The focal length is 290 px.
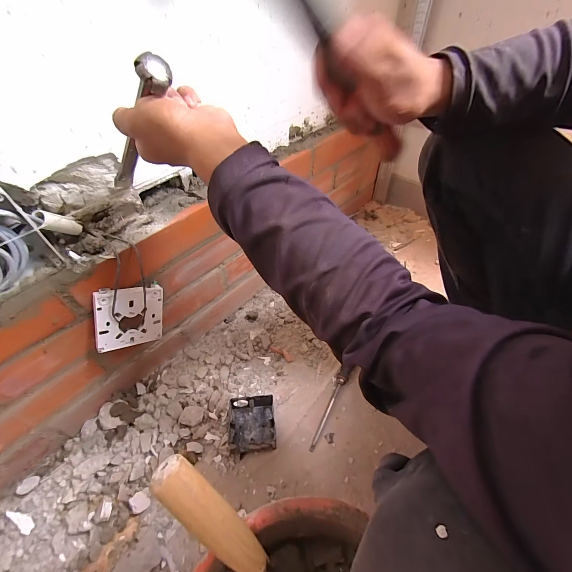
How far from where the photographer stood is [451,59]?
24.4 cm

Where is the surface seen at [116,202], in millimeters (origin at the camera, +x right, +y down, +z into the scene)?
(-229, -113, 391)

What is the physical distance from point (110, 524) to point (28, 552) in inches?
4.08

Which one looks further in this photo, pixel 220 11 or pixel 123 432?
pixel 123 432

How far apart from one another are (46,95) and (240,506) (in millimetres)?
555

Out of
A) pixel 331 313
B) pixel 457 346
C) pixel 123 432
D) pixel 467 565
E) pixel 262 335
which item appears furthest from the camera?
pixel 262 335

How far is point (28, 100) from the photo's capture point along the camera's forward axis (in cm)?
28.5

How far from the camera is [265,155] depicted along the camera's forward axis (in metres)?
0.253

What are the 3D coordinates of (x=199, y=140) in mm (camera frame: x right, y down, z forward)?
(-73, -122, 243)

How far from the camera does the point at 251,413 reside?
19.77 inches

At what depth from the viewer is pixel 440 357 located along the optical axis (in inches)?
6.59

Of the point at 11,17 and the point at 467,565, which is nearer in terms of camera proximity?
the point at 467,565

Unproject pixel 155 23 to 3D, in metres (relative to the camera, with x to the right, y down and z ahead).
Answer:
(-0.154, -0.309, 0.341)

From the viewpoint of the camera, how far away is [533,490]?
11.6cm

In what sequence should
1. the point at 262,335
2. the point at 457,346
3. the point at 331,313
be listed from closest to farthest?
the point at 457,346 → the point at 331,313 → the point at 262,335

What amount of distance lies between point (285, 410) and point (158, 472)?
0.307 metres

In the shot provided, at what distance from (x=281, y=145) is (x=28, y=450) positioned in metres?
0.661

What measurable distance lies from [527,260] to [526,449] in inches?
11.11

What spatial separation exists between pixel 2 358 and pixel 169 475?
0.924 feet

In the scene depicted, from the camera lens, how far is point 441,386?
15.6 cm

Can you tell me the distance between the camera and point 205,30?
372 millimetres

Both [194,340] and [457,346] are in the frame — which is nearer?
[457,346]

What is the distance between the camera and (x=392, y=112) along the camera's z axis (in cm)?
24.7
